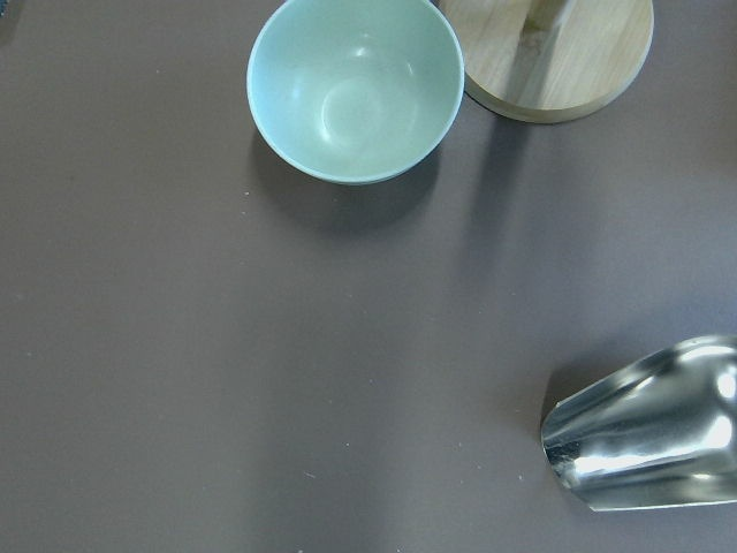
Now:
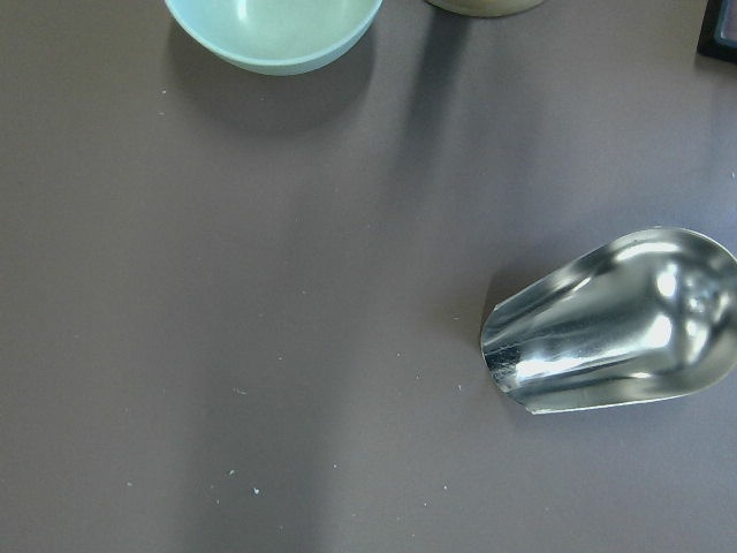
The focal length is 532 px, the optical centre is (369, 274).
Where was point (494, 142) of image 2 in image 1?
[553, 241]
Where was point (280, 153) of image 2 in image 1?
[351, 250]
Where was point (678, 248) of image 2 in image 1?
[735, 350]
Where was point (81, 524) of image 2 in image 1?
out of view
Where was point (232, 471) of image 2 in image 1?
[299, 551]
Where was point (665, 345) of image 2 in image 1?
[726, 446]
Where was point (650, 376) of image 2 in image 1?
[712, 477]
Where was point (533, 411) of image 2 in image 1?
[594, 509]
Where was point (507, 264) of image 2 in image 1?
[566, 359]
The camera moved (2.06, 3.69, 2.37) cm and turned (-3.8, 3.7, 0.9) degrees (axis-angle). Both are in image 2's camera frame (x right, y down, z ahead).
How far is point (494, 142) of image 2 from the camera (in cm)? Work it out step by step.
Same point in image 1: (553, 241)
Lens distortion: small
Without the rotation = (553, 241) rotated by (3.8, -3.7, -0.9) degrees = (516, 204)
Disparity in y = 204 - 142 = 62 px
Pixels from centre = 204 - 274 = -70 px
Depth = (focal length * move down - pixels from centre * move ahead) / disparity = (532 * 3.69 - (-70) * 2.37) / 62 = (1963.08 - (-165.9)) / 62 = 2128.98 / 62 = 34.3 cm
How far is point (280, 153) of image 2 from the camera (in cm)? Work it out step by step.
Same point in image 1: (351, 250)
Lens distortion: small
Without the rotation = (351, 250) rotated by (3.8, -3.7, -0.9) degrees = (316, 215)
Disparity in y = 215 - 153 = 62 px
Pixels from centre = 215 - 274 = -59 px
Depth = (focal length * move down - pixels from centre * move ahead) / disparity = (532 * 3.69 - (-59) * 2.37) / 62 = (1963.08 - (-139.83)) / 62 = 2102.91 / 62 = 33.9 cm
